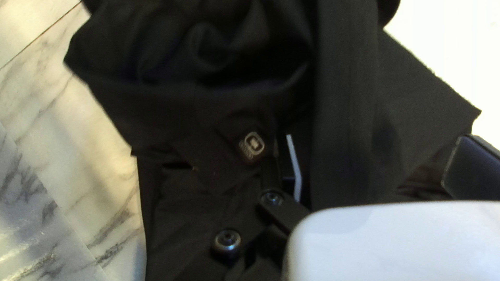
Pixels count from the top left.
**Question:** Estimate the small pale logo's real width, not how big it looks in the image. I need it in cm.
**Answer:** 1.7

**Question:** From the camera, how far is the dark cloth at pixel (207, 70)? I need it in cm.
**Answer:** 18.7

